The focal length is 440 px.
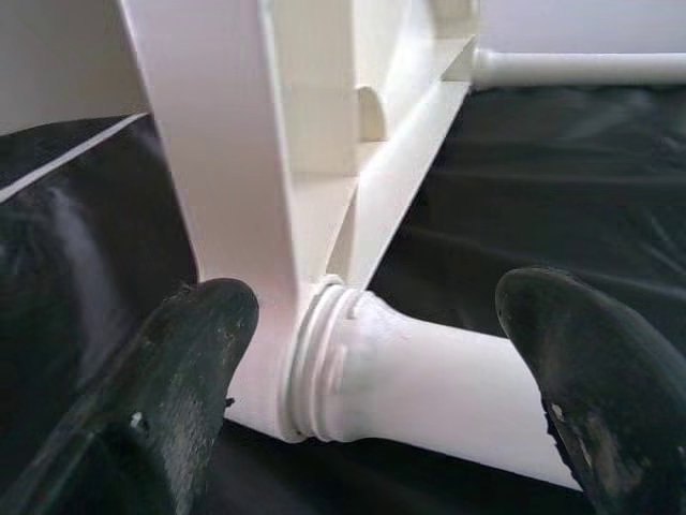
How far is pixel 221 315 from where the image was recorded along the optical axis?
0.264 feet

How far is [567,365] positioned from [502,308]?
25 mm

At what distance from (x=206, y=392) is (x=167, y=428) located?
0.012m

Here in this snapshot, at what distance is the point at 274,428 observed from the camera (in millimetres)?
145

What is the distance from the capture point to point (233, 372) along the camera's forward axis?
0.289 feet

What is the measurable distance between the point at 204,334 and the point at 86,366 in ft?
0.558

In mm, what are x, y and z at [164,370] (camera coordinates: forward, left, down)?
(62, 26, 17)

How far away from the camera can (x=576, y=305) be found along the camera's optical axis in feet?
0.249

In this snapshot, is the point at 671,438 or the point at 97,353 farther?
the point at 97,353

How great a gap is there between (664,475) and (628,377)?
1.3 centimetres

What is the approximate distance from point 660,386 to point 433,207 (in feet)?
0.882

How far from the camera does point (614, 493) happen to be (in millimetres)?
65

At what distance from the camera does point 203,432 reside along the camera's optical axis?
0.235 ft

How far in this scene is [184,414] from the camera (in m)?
0.065

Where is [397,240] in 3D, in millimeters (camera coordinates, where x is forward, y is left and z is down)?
(277, -34, -6)

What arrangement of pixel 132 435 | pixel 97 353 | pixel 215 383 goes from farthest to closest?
pixel 97 353, pixel 215 383, pixel 132 435

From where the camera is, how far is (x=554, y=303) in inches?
3.19

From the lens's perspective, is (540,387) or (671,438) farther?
(540,387)

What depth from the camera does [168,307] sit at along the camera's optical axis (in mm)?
75

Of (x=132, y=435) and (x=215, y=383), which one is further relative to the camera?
(x=215, y=383)

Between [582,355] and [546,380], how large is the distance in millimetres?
13

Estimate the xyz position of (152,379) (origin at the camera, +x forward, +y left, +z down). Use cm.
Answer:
(6.0, 2.7, 1.8)

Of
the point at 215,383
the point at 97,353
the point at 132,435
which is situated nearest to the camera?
the point at 132,435
